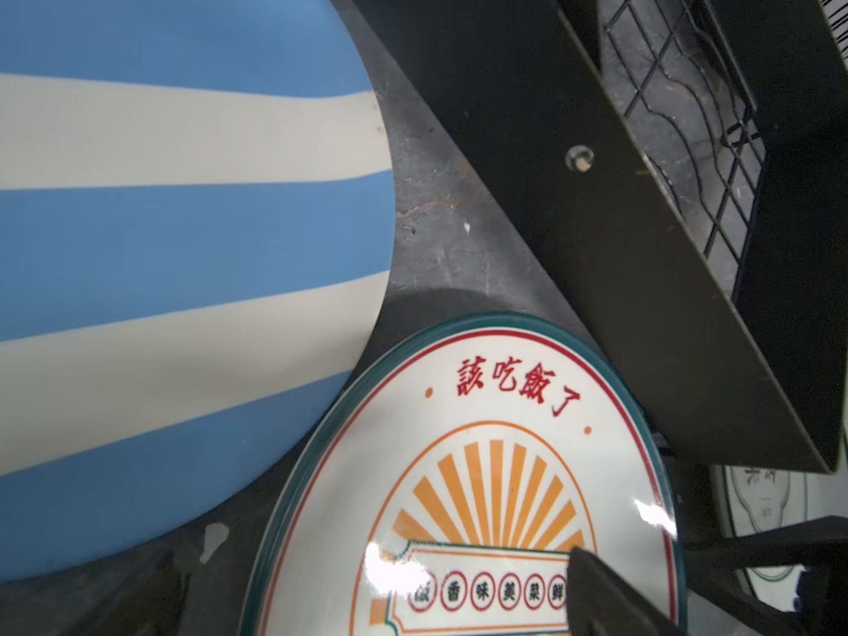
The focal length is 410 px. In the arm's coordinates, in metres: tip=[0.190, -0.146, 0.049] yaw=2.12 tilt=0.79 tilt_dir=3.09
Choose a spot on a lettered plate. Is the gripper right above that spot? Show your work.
Lettered plate: pixel (479, 460)
Where the gripper would land: (318, 534)
Error right in the picture: about 0.070 m
Error up in the picture: about 0.013 m
Picture right, in the arm's axes = (cos(yaw), sin(yaw)) = (cos(2.12), sin(2.12)) = (-0.522, 0.853)
Picture up, in the arm's axes = (-sin(yaw), cos(yaw)) = (-0.853, -0.522)
Move = error right * picture right + error up * picture up = 0.070 * (-0.522, 0.853) + 0.013 * (-0.853, -0.522) = (-0.048, 0.053) m
Target = tip + move = (0.190, -0.146) + (-0.048, 0.053) = (0.142, -0.093) m
Length of the move = sqrt((-0.048)^2 + 0.053^2) = 0.072 m
Lined up (within 0.02 m)? 0.072 >= 0.02, so no
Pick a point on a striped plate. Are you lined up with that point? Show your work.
Striped plate: pixel (93, 193)
Where the gripper would land: (318, 534)
Error right in the picture: about -0.063 m
Error up in the picture: about 0.090 m
Picture right, in the arm's axes = (cos(yaw), sin(yaw)) = (cos(2.12), sin(2.12)) = (-0.522, 0.853)
Picture up, in the arm's axes = (-sin(yaw), cos(yaw)) = (-0.853, -0.522)
Move = error right * picture right + error up * picture up = -0.063 * (-0.522, 0.853) + 0.090 * (-0.853, -0.522) = (-0.044, -0.101) m
Target = tip + move = (0.190, -0.146) + (-0.044, -0.101) = (0.146, -0.247) m
Length of the move = sqrt((-0.044)^2 + (-0.101)^2) = 0.110 m
Lined up (within 0.02 m)? 0.110 >= 0.02, so no
